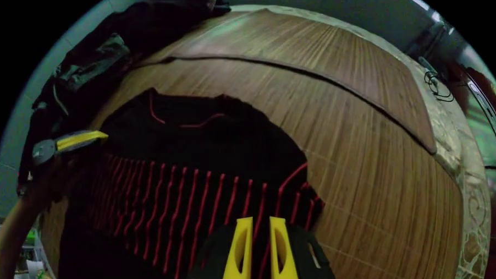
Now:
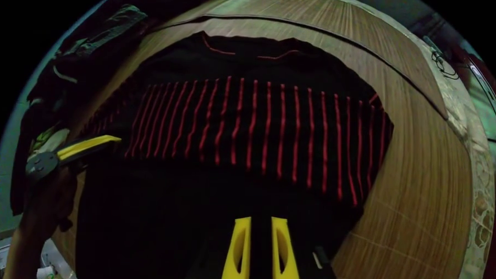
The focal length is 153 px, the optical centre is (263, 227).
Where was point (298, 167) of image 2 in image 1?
[198, 246]
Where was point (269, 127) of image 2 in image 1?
[178, 202]
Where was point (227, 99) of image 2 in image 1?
[152, 170]
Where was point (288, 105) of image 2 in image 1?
[199, 175]
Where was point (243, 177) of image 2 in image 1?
[155, 250]
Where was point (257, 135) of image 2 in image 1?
[167, 211]
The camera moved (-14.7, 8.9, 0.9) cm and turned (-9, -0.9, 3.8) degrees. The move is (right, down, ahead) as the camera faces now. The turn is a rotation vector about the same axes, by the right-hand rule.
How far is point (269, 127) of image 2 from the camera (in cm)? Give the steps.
Match in image 1: (178, 202)
Lens distortion: too large to triangulate
Depth by eye ≈ 20.8 cm
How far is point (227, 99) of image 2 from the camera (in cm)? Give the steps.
Match in image 1: (152, 170)
Lens distortion: too large to triangulate
Depth by eye ≈ 20.1 cm
